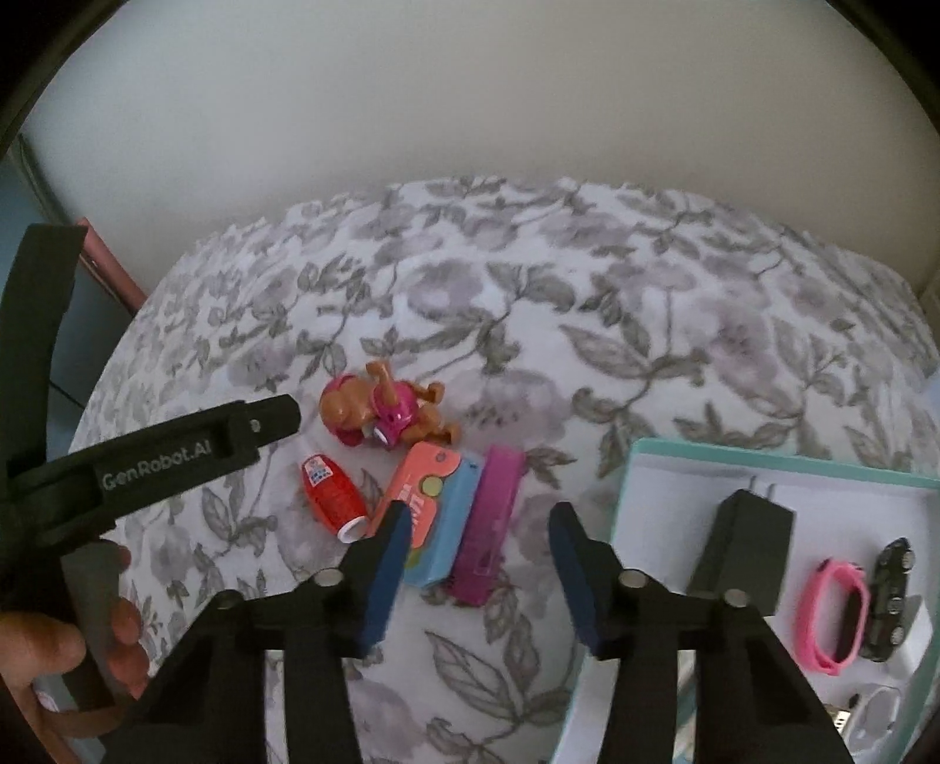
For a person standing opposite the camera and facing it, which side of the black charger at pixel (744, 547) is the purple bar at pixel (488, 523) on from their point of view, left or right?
Right.

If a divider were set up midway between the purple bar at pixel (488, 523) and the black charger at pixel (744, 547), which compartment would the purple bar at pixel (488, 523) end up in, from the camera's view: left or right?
Left.

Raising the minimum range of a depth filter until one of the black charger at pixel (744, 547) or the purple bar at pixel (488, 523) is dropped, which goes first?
The black charger.

